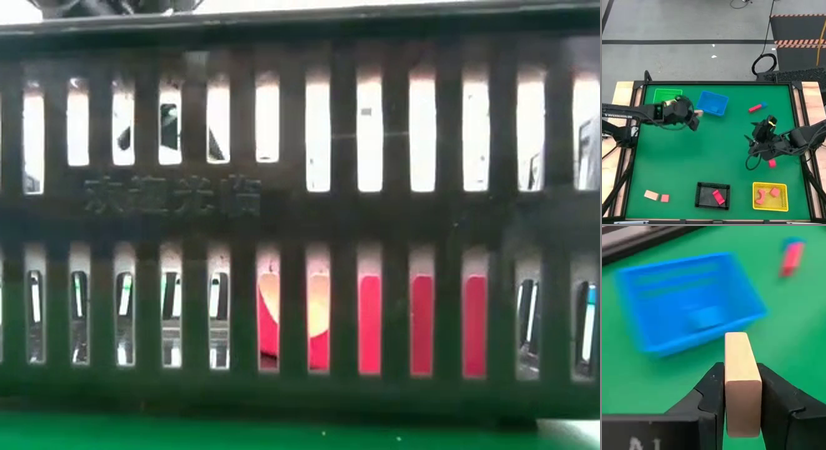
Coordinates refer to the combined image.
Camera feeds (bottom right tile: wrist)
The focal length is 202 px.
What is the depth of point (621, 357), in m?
0.244
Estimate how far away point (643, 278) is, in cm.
24.8
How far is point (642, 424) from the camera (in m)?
0.035
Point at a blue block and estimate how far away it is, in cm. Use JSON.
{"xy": [704, 319], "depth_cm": 28.0}
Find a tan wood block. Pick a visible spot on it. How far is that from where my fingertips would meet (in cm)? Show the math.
Where the fingertips would meet: at (738, 375), depth ≈ 11.0 cm
Tan wood block: at (741, 378), depth ≈ 8.1 cm
Forward = object depth − fingertip depth = 8.1 − 11.0 = -2.9 cm
Right of the fingertips ≈ -0.1 cm
Down from the fingertips ≈ -0.4 cm
Distance = √(forward² + right² + down²) = √((-2.9)² + (-0.1)² + (-0.4)²) = 2.9 cm
